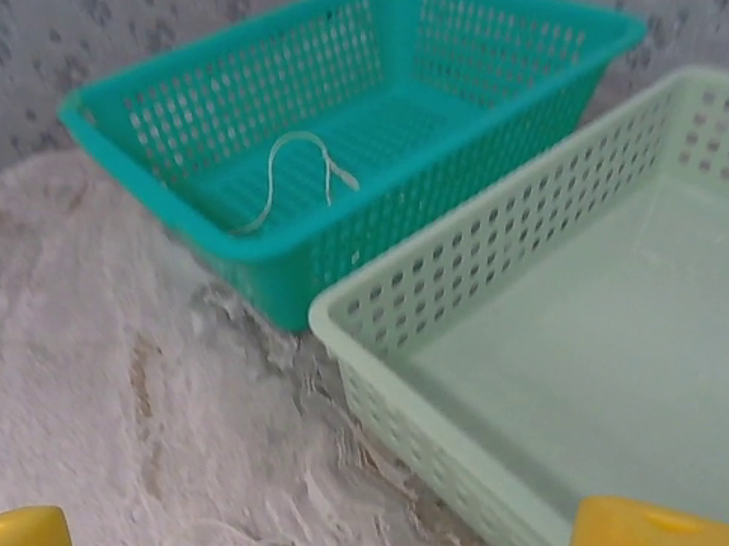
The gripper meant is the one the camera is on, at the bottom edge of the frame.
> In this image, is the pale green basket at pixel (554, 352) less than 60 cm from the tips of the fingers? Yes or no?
Yes.
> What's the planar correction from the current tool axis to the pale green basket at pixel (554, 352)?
Right 13.9 cm and down 9.7 cm.
